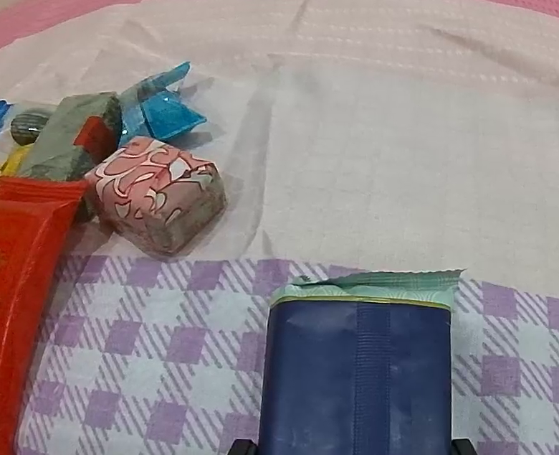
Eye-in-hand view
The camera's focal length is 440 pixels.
Which is nearer in depth, the spot at (411, 179) or the spot at (111, 97)? -> spot at (411, 179)
How far from the camera would you say the spot at (320, 246) is? Give it in metres. -> 0.152
The spot at (348, 0) — depth? Give it in metres. -> 0.266
From where the camera stands, is the spot at (33, 161) or the spot at (501, 383) closer? -> spot at (501, 383)
Tell me how far into the scene the spot at (72, 212) sits, measured from the camera. Give it in metres. -> 0.154
